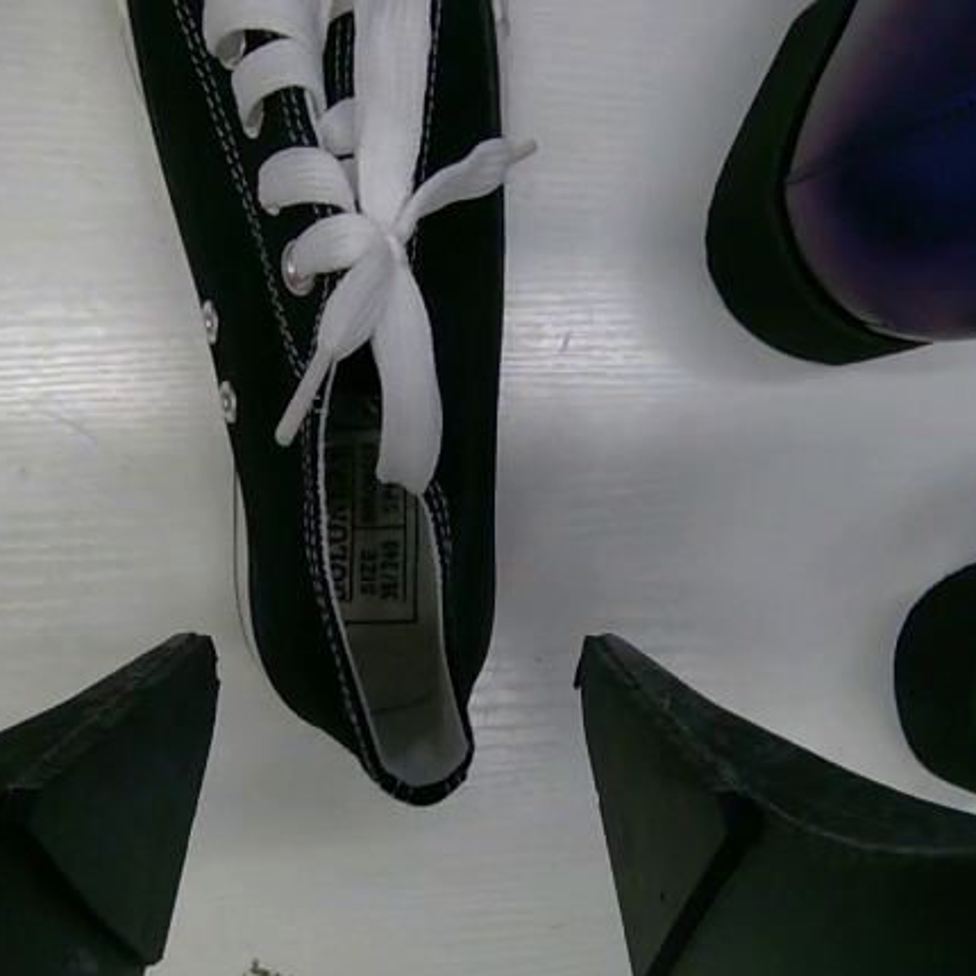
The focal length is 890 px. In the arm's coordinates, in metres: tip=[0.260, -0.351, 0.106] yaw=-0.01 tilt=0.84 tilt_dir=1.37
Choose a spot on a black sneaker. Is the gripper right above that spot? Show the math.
Black sneaker: pixel (300, 112)
Where the gripper would land: (339, 595)
Offset right in the image ≈ -0.013 m
Offset up in the image ≈ 0.097 m
Image right, in the arm's axes = (cos(yaw), sin(yaw)) = (cos(-0.01), sin(-0.01)) = (1.000, -0.010)
Image up, in the arm's axes = (-sin(yaw), cos(yaw)) = (0.010, 1.000)
Move = offset right × image right + offset up × image up = -0.013 × (1.000, -0.010) + 0.097 × (0.010, 1.000) = (-0.012, 0.097) m
Target = tip + move = (0.260, -0.351) + (-0.012, 0.097) = (0.248, -0.254) m
Length of the move = √((-0.012)² + 0.097²) = 0.098 m
Lined up (within 0.02 m)? 0.098 ≥ 0.02, so no
